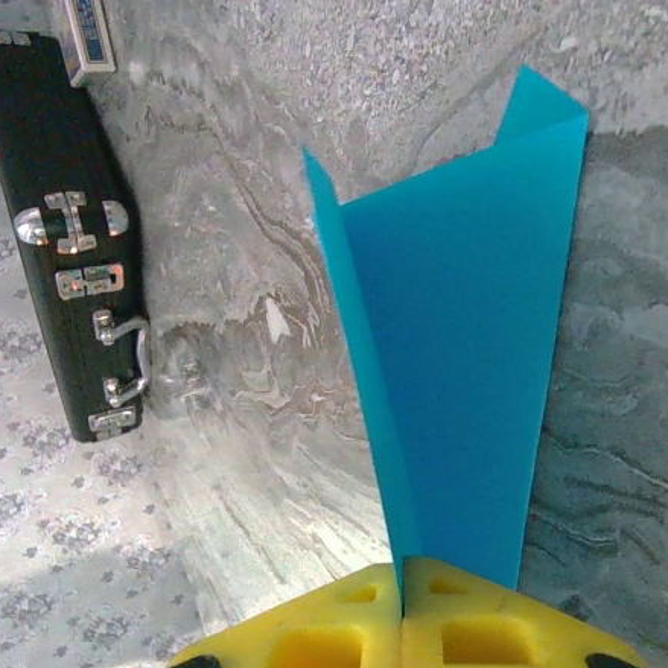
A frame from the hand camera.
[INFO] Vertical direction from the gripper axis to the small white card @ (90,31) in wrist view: up
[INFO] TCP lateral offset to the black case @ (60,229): 0.203 meters to the left
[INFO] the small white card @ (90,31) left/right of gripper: left
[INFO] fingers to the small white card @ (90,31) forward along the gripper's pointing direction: 0.308 meters
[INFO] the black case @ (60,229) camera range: 0.357 meters
